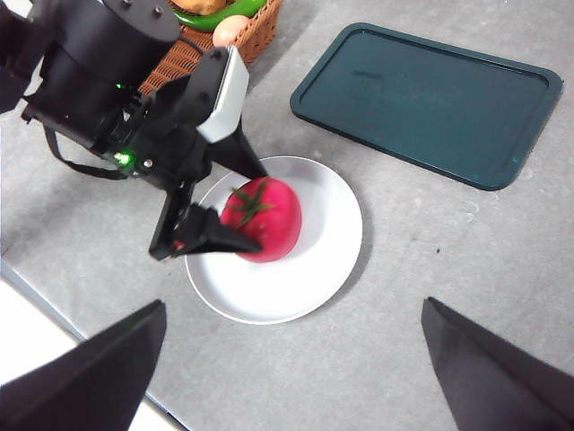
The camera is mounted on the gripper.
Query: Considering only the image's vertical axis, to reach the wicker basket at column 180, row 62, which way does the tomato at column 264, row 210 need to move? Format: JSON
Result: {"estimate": "up"}
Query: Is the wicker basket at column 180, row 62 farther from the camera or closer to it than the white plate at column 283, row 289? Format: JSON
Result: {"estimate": "farther"}
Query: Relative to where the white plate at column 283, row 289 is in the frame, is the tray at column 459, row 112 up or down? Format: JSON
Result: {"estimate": "up"}
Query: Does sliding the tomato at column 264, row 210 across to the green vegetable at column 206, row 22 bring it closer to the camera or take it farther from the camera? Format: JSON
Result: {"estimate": "farther"}
